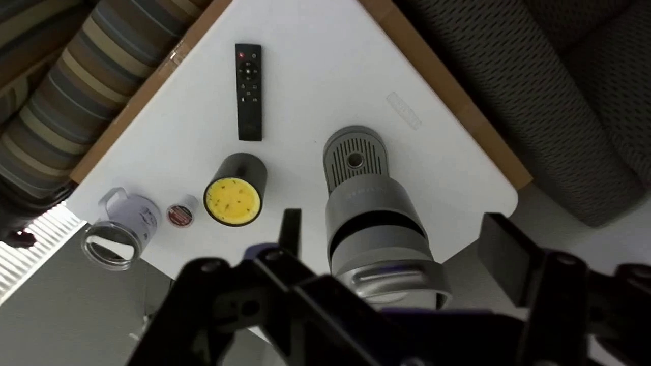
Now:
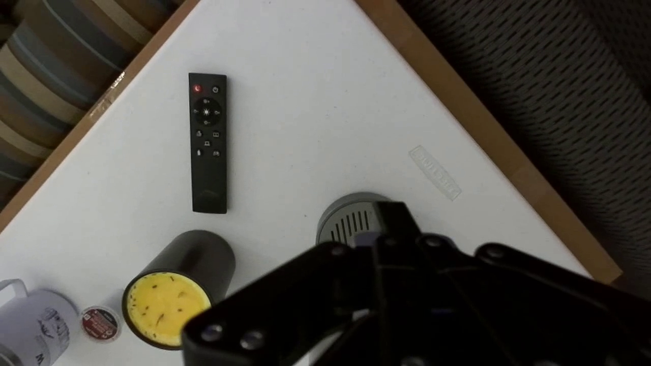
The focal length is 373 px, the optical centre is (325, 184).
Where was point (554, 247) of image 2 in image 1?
[484, 162]
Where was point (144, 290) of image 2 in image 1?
[216, 189]
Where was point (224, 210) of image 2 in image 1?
[260, 139]
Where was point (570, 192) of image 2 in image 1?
[502, 123]
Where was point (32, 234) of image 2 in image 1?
[125, 157]
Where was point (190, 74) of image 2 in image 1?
[236, 44]
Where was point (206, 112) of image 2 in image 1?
[248, 71]
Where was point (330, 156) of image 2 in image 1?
[332, 100]
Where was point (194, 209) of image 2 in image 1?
[239, 138]
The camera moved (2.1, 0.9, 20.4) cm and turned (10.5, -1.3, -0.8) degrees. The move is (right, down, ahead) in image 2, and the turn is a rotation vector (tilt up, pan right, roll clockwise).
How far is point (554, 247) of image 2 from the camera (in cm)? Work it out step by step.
Same point in image 1: (484, 162)
Lens distortion: small
Corrected for the turn = (484, 162) rotated by (-10.5, 1.3, 0.8) degrees = (495, 233)
Parallax in x = 495 − 554 = -59 px
Pixels from centre = 495 − 325 = 170 px
Depth = (focal length × move right − pixels from centre × move ahead) / parallax = (373 × 2.1 − 170 × 20.4) / (-59) = (783.3 − 3468) / (-59) = -2684.7 / (-59) = 45.5 cm
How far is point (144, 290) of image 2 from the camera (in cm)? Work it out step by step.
Same point in image 1: (216, 189)
Lens distortion: small
Corrected for the turn = (216, 189) rotated by (-10.5, 1.3, 0.8) degrees = (223, 257)
Parallax in x = 223 − 144 = 79 px
Pixels from centre = 223 − 325 = -102 px
Depth = (focal length × move right − pixels from centre × move ahead) / parallax = (373 × 2.1 − (-102) × 20.4) / 79 = (783.3 − (-2080.8)) / 79 = 2864.1 / 79 = 36.3 cm
